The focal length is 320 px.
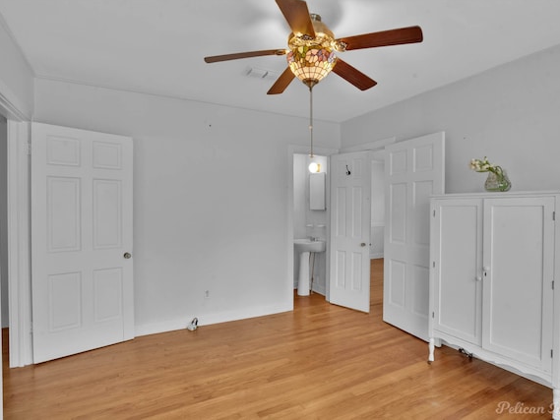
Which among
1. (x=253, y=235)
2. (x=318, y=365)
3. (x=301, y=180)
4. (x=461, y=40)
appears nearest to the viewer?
(x=461, y=40)

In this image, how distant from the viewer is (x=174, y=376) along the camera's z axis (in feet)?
9.01

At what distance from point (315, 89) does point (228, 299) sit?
2728 mm

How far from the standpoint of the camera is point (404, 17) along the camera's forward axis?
2.10 m

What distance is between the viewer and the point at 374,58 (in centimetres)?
272

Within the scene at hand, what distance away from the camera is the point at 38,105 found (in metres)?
3.20

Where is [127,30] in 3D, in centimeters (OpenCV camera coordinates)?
(-111, -130, 237)

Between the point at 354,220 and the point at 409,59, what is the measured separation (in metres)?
2.23

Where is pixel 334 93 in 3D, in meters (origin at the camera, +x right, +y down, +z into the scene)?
(0.61, -1.31, 3.58)

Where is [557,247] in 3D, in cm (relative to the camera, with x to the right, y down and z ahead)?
(190, 26, 212)

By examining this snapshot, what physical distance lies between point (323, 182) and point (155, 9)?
372cm

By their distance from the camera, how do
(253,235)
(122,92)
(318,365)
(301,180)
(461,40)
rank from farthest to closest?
(301,180), (253,235), (122,92), (318,365), (461,40)

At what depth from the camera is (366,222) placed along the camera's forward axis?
4272 millimetres

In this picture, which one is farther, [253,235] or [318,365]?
[253,235]

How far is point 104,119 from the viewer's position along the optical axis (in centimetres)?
347

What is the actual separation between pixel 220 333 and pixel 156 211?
1.57 metres

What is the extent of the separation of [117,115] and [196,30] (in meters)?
1.68

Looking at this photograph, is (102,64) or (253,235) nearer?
(102,64)

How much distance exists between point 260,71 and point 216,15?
2.91 feet

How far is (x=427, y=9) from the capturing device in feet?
6.64

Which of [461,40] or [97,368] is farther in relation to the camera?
[97,368]

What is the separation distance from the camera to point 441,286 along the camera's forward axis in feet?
9.64

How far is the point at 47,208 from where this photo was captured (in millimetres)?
3062
